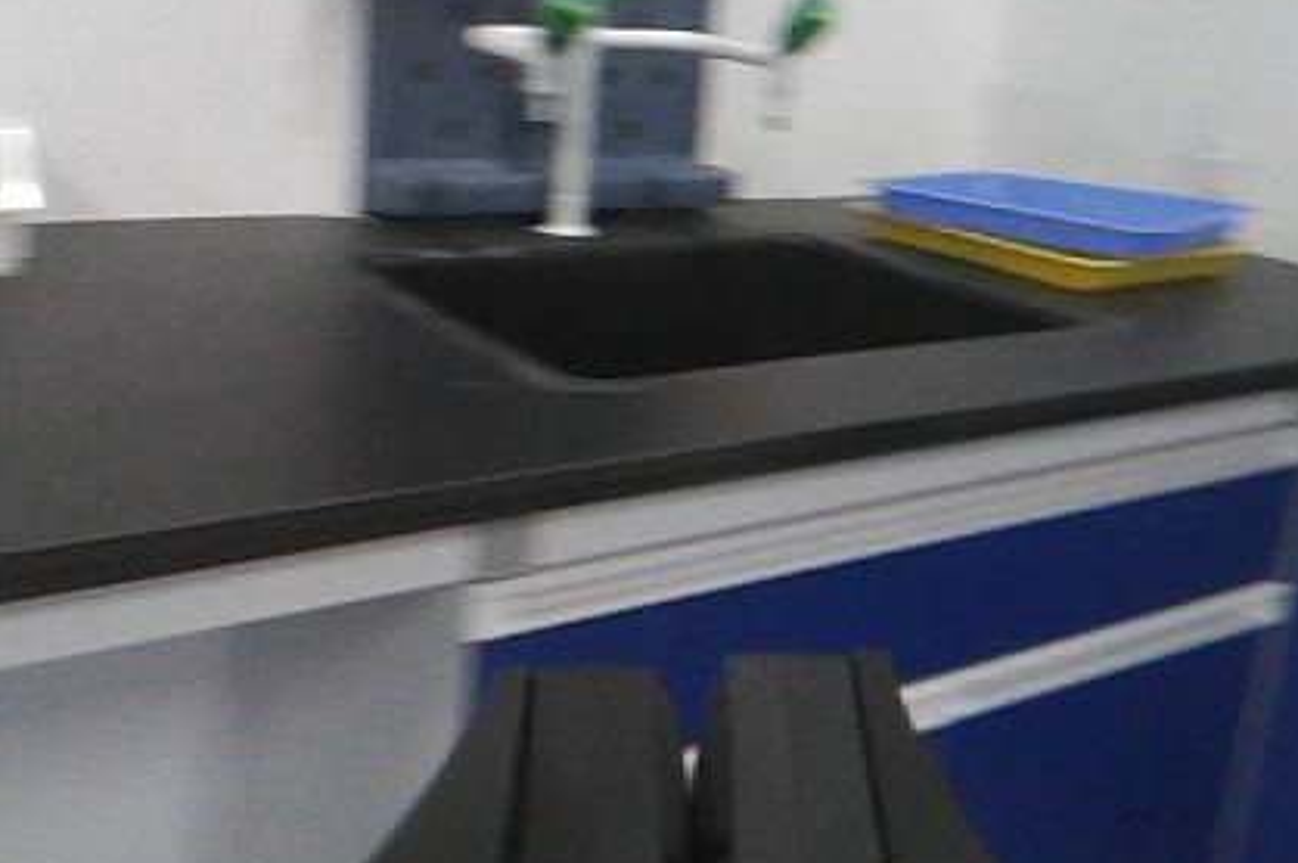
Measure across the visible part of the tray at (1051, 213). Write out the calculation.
Physical size ~ 33.4 cm
Endpoints: (882, 192), (1230, 236)
Size in pixels = sqrt((1230 - 882)**2 + (236 - 192)**2) = 351 px
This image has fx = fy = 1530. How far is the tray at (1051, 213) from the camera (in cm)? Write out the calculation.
Distance = focal length * physical size / size in pixels = 1530 * 33.4 / 351 = 145.6 cm
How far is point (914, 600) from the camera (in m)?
1.047
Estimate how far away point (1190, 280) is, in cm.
145.8
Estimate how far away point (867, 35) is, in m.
1.800
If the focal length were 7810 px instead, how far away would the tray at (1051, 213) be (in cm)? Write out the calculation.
Distance = focal length * physical size / size in pixels = 7810 * 33.4 / 351 = 743.2 cm
